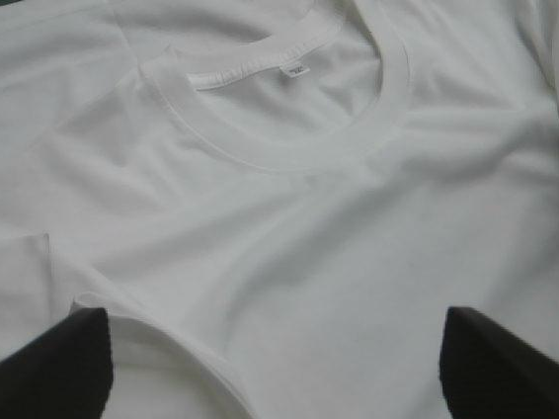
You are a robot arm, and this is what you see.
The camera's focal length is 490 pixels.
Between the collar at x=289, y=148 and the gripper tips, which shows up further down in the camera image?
the gripper tips

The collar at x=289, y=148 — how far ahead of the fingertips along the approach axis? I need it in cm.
21.2 cm

